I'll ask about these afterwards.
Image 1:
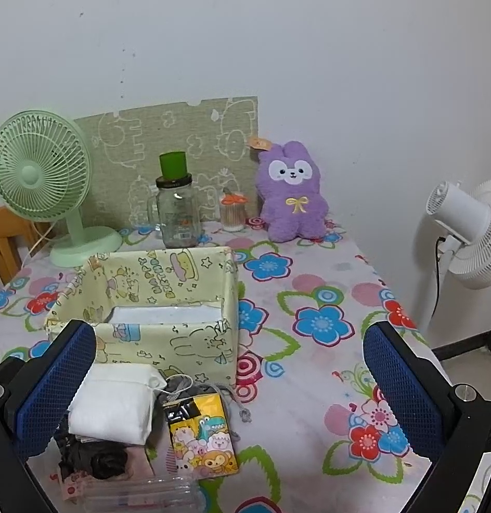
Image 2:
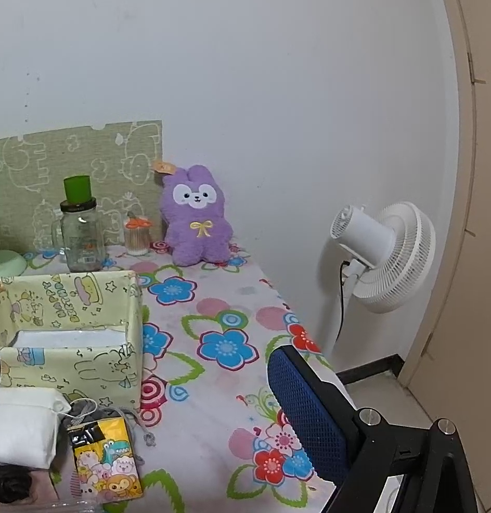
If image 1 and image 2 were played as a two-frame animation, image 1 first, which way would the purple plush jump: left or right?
left
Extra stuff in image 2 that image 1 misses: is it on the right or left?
right
